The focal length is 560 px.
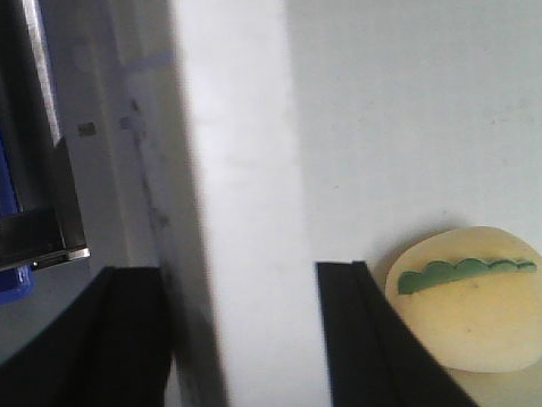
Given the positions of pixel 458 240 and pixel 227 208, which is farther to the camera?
pixel 458 240

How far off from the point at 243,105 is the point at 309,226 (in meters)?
0.22

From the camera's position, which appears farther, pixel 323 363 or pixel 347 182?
pixel 347 182

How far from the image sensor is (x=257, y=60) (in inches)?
2.72

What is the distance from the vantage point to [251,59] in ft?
0.23

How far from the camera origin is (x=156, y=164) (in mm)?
92

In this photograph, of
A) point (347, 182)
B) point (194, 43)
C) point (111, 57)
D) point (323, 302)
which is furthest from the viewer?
point (347, 182)

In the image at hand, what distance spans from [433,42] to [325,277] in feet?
0.93

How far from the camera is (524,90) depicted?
1.250 ft

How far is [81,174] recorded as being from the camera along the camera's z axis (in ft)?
0.82

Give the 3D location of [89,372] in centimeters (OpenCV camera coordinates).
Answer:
(-2.6, 2.4, 8.0)

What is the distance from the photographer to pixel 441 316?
276 mm

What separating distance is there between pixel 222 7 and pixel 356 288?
0.05 m

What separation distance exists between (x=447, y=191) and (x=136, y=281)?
0.30m

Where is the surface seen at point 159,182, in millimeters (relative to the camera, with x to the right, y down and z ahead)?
(-19, -3, 92)

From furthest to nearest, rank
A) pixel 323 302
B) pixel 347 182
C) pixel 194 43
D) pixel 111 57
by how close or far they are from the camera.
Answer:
pixel 347 182, pixel 111 57, pixel 323 302, pixel 194 43

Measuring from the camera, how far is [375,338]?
3.34 inches

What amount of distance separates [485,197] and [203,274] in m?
0.34

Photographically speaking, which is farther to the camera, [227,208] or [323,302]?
[323,302]

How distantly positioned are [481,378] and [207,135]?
25.9 centimetres

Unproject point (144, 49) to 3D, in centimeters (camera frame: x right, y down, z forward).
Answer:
(-1.9, -2.3, 8.2)

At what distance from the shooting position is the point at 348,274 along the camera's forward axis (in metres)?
0.10

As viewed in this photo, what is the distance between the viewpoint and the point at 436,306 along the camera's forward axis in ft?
0.92
